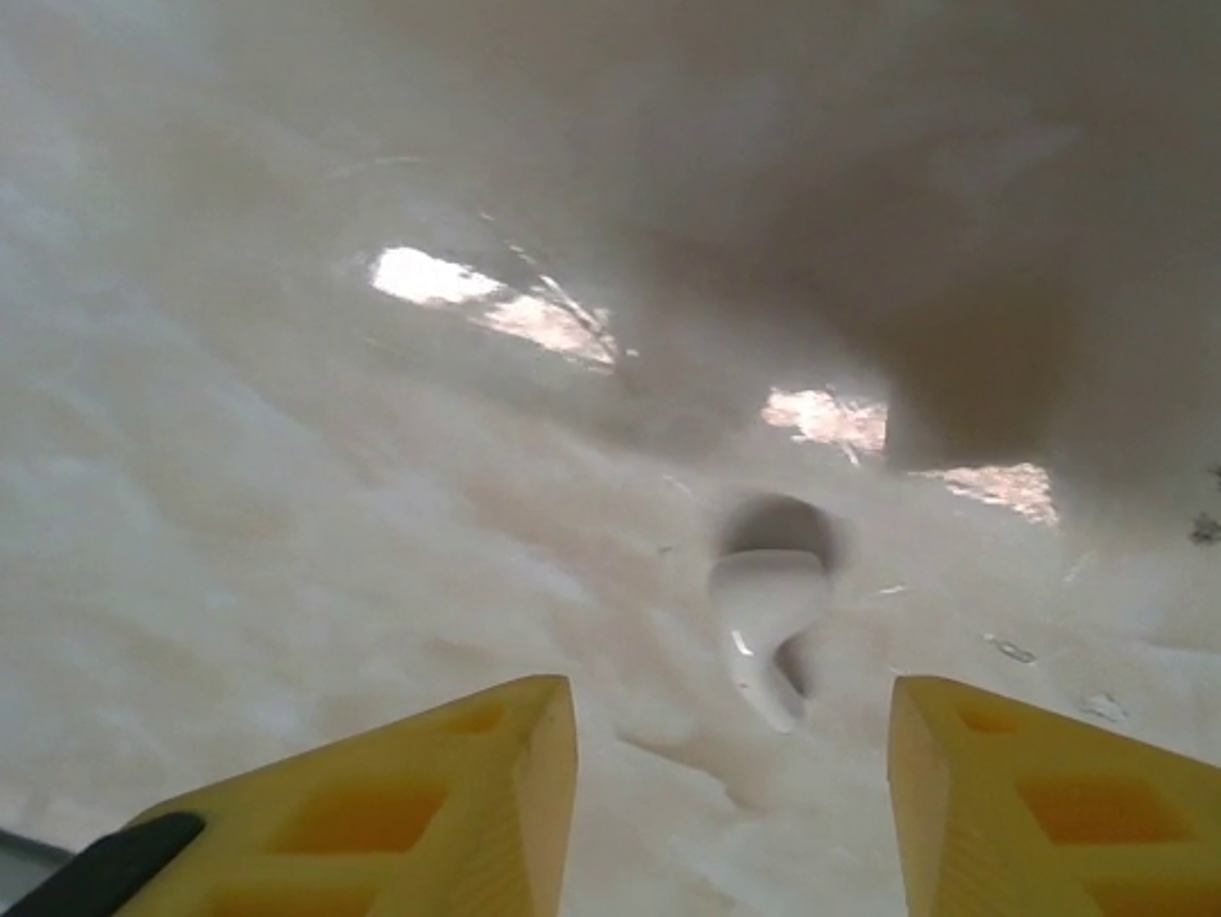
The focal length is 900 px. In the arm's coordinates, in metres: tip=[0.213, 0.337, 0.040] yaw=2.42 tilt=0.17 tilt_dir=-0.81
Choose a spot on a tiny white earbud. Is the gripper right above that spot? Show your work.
Tiny white earbud: at (768, 593)
Going straight down, the gripper lands at: (765, 566)
Error right in the image ≈ 0.000 m
Error up in the image ≈ -0.004 m
Image right, in the arm's axes = (cos(yaw), sin(yaw)) = (cos(2.42), sin(2.42)) = (-0.751, 0.661)
Image up, in the arm's axes = (-sin(yaw), cos(yaw)) = (-0.661, -0.751)
Move = error right · image right + error up · image up = 0.000 · (-0.751, 0.661) + (-0.004) · (-0.661, -0.751) = (0.003, 0.003) m
Target = tip + move = (0.213, 0.337) + (0.003, 0.003) = (0.216, 0.340) m
Length of the move = √(0.003² + 0.003²) = 0.004 m
Lined up (within 0.02 m)? 0.004 < 0.02, so yes
